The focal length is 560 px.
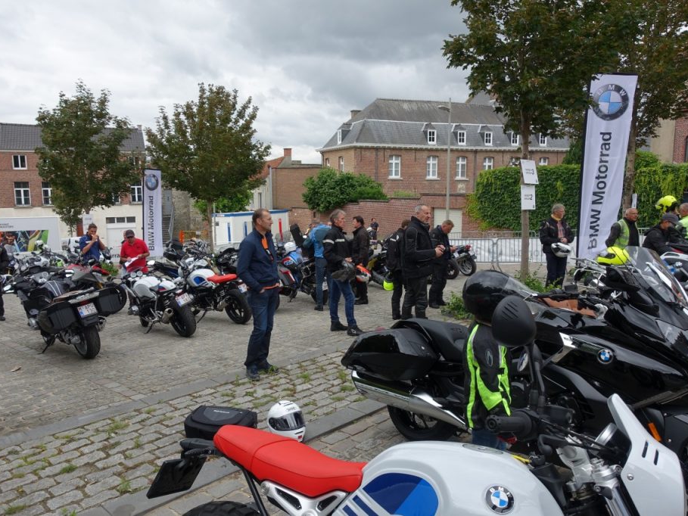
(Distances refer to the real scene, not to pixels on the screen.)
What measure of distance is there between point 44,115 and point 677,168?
93.7ft

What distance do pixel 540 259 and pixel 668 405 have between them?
15.5m

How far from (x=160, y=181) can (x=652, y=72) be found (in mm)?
15295

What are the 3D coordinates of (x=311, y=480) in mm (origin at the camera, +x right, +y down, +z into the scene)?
(-117, 795, 1997)

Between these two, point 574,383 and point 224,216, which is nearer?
point 574,383

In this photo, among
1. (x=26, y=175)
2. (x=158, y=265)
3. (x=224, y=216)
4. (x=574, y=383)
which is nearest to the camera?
(x=574, y=383)

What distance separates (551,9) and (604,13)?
3.09 ft

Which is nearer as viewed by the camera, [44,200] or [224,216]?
[224,216]

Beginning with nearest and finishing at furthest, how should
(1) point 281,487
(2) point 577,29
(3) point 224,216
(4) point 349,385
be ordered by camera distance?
1. (1) point 281,487
2. (4) point 349,385
3. (2) point 577,29
4. (3) point 224,216

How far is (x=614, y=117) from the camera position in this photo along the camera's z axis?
9205 mm

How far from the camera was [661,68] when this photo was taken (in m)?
16.0

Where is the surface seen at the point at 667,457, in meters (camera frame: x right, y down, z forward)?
(1.06, 0.65, 1.85)

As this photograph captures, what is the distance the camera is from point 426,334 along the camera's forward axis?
4205 millimetres

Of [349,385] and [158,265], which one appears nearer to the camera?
[349,385]

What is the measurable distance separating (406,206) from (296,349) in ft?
91.3

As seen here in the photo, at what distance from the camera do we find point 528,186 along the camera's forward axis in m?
9.48

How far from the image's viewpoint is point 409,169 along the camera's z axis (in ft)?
163

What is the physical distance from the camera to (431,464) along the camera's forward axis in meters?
1.77

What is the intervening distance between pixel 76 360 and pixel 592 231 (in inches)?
324

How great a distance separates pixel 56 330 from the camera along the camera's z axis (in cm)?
696

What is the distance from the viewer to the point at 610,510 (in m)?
1.78

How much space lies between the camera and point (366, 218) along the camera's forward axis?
1388 inches

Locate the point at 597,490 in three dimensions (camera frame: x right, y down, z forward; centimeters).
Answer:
(81, 74, 179)
